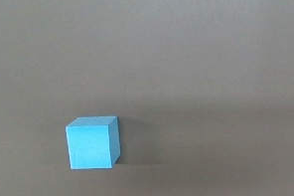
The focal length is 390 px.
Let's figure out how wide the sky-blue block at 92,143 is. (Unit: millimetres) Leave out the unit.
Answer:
76
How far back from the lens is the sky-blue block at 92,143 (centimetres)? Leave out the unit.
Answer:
52.9
